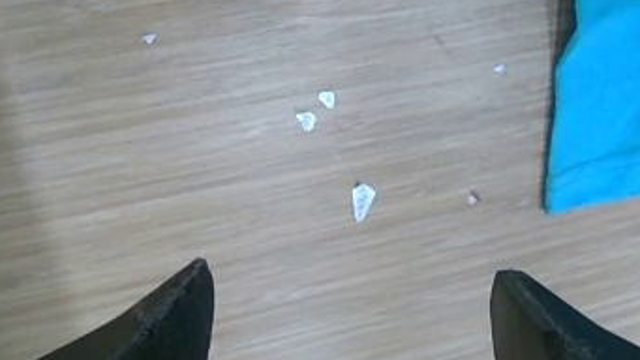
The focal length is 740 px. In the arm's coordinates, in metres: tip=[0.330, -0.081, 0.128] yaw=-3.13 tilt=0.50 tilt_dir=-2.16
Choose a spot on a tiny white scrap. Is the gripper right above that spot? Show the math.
Tiny white scrap: at (361, 197)
Spot straight below the gripper: (257, 93)
Error right in the picture ≈ 0.037 m
Error up in the picture ≈ -0.046 m
Picture right, in the arm's axes = (cos(yaw), sin(yaw)) = (cos(-3.13), sin(-3.13)) = (-1.000, -0.012)
Picture up, in the arm's axes = (-sin(yaw), cos(yaw)) = (0.012, -1.000)
Move = error right * picture right + error up * picture up = 0.037 * (-1.000, -0.012) + (-0.046) * (0.012, -1.000) = (-0.038, 0.046) m
New position = tip + move = (0.330, -0.081) + (-0.038, 0.046) = (0.292, -0.035) m
Length of the move = sqrt((-0.038)^2 + 0.046^2) = 0.060 m
Lined up (within 0.02 m)? 0.060 >= 0.02, so no
